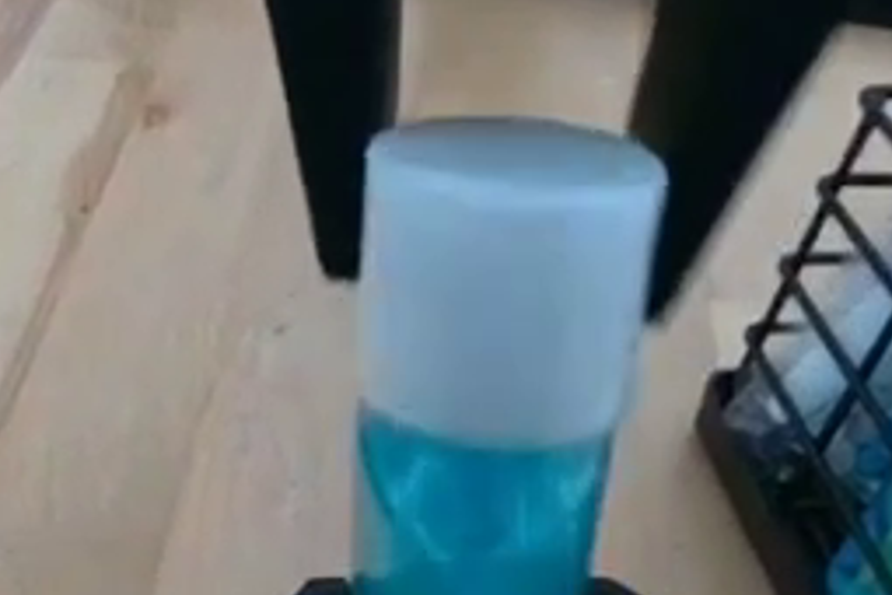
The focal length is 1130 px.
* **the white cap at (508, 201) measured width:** 1 inch
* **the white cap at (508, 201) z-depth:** 3 inches
